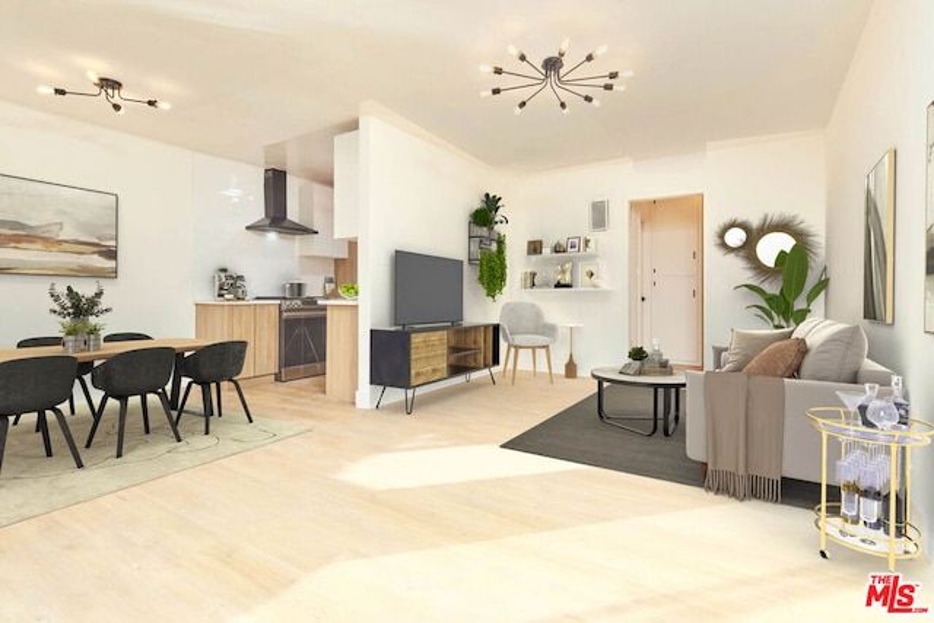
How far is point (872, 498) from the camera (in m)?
1.877
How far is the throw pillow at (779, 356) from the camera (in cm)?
255.3
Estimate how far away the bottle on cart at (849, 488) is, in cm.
190.7
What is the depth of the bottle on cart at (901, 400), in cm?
181.1
